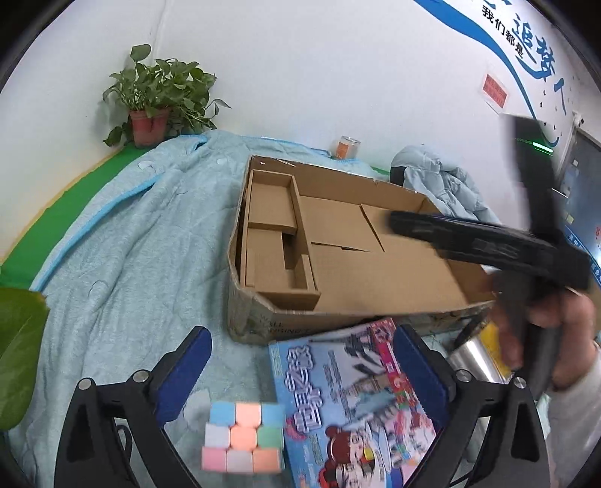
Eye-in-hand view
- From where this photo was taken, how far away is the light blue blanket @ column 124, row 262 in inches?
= 10
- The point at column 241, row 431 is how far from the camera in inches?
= 5
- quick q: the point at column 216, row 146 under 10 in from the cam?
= Nope.
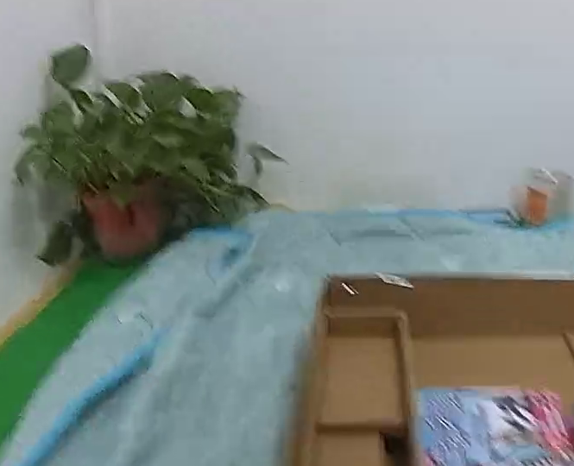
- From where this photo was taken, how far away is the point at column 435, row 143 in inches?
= 40
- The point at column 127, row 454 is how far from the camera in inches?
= 17
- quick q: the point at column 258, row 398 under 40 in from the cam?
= Yep.
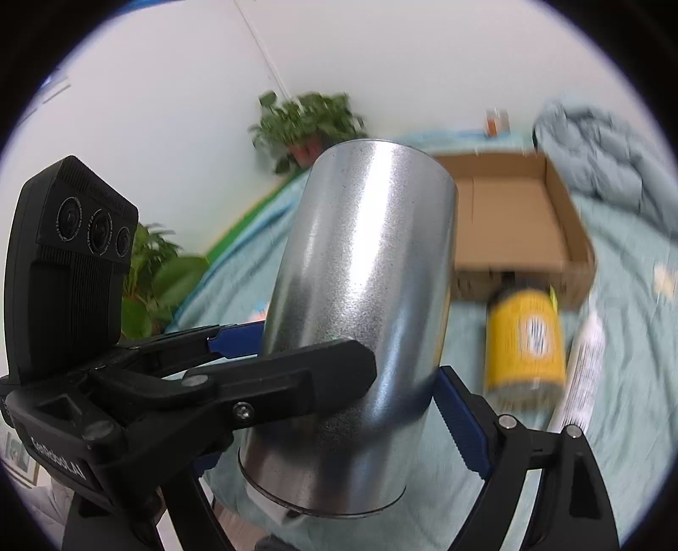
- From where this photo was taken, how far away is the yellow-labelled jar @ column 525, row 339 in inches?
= 7
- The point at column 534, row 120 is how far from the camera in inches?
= 24
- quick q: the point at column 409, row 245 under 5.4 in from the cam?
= Yep.
